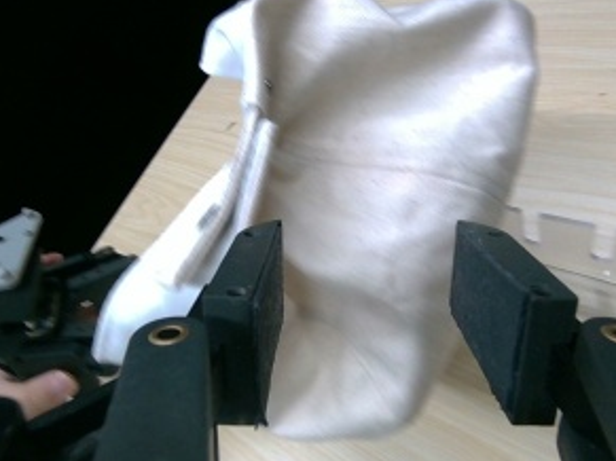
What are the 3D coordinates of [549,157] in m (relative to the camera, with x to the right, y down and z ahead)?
(0.178, -0.054, 0.330)

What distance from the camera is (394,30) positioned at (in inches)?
6.10

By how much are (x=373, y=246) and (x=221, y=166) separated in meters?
0.40

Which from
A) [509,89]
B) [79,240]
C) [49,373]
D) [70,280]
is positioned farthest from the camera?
[79,240]

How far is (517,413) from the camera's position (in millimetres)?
76

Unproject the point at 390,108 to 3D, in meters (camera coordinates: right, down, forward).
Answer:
(0.030, -0.044, 0.164)

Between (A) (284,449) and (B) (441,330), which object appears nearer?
(B) (441,330)

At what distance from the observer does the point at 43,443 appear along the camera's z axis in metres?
0.06

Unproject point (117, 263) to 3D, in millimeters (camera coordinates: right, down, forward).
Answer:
(-136, 23, 335)

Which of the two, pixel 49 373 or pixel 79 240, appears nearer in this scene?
pixel 49 373

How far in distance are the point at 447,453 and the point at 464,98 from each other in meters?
0.22

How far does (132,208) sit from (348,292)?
0.49m

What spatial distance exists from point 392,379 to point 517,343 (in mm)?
91

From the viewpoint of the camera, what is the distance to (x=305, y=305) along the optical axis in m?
0.17

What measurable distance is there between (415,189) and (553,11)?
0.34m

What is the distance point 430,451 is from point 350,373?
0.16 meters

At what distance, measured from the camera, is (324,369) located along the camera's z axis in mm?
168

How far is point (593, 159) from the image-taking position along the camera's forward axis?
312 mm

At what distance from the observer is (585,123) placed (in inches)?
12.93

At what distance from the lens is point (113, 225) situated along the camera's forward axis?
0.59m

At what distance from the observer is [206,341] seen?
68mm

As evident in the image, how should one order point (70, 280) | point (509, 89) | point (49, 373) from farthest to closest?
point (70, 280) > point (49, 373) > point (509, 89)
